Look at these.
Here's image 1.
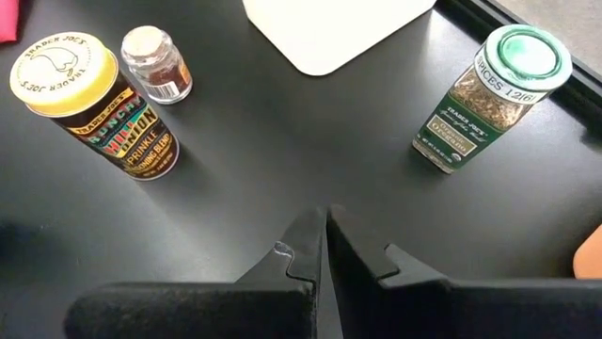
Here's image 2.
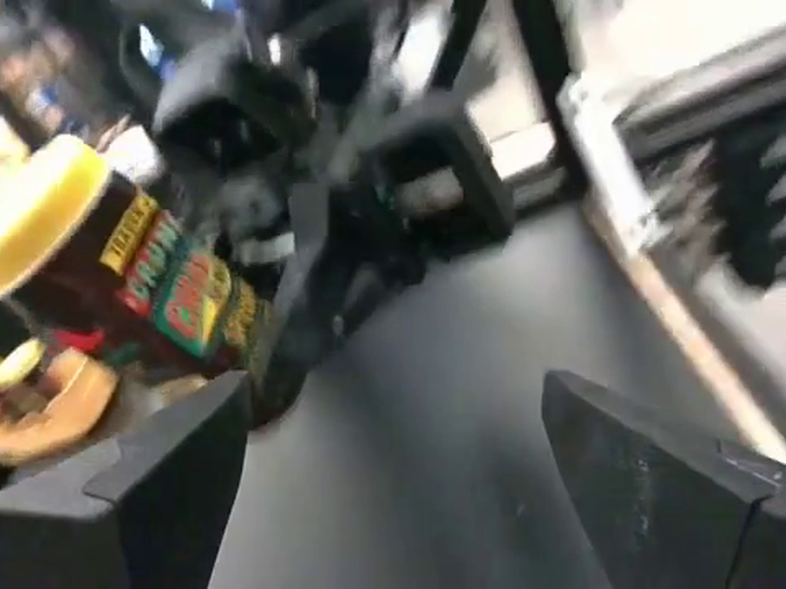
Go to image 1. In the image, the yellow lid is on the left.
